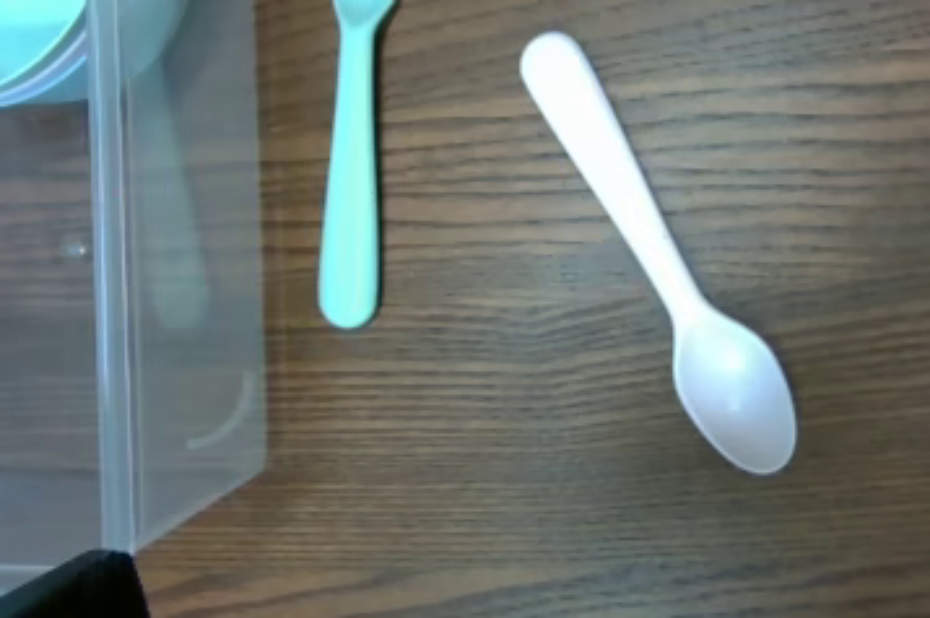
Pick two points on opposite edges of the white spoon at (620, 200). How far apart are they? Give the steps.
Physical size ~ 16.0 cm
Endpoints: (528, 46), (781, 467)
Size in pixels = sqrt((781 - 528)**2 + (467 - 46)**2) = 491 px
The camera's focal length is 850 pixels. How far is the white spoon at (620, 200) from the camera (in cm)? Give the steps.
Depth = focal length * physical size / size in pixels = 850 * 16.0 / 491 = 27.7 cm
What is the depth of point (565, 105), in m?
0.28
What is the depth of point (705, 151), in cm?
27.8
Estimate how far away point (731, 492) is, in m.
0.28
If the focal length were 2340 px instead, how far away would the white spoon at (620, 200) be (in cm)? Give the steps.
Depth = focal length * physical size / size in pixels = 2340 * 16.0 / 491 = 76.3 cm
